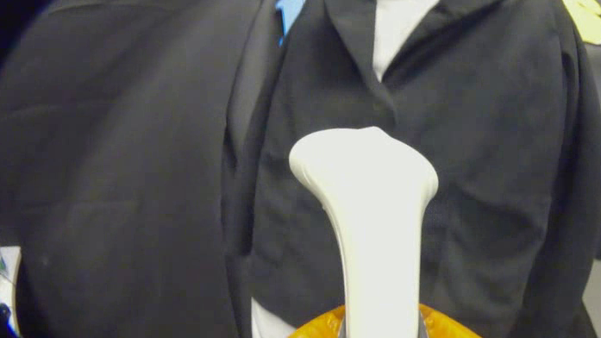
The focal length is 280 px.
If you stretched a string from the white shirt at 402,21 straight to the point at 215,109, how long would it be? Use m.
0.801
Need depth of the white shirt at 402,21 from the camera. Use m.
0.282
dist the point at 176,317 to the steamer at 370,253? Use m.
1.133
